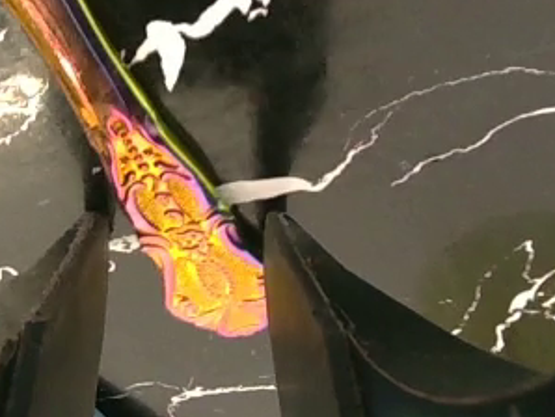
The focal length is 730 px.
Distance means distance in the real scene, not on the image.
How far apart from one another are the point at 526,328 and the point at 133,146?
4.27 inches

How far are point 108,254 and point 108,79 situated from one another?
0.151 ft

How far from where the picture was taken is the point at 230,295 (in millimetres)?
167

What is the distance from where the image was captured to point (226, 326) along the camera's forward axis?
17.6cm

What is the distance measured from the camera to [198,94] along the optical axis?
12.9 cm

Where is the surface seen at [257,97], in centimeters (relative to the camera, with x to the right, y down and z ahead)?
(-0.4, -2.0, 13.1)

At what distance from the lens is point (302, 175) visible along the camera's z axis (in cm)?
14.5

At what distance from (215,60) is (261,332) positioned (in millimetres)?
78

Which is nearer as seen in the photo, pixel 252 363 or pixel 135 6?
pixel 135 6

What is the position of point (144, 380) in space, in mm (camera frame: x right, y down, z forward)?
(-34, 44, 189)

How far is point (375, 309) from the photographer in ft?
0.316

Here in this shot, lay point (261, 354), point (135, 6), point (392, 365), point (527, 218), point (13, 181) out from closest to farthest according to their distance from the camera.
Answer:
1. point (392, 365)
2. point (135, 6)
3. point (13, 181)
4. point (527, 218)
5. point (261, 354)

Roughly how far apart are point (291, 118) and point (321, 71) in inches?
0.44

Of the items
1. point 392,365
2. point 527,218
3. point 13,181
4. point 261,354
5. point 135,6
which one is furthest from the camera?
point 261,354

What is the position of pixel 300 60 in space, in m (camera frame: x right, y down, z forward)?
(0.004, -0.026, 0.126)

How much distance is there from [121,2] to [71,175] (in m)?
0.040

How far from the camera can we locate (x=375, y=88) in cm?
13.2

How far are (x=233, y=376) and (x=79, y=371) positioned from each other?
0.085 metres

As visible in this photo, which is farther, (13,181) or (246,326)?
(246,326)

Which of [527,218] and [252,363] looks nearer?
[527,218]

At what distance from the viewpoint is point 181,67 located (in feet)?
0.409

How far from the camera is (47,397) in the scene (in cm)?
8.7

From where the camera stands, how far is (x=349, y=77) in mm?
130
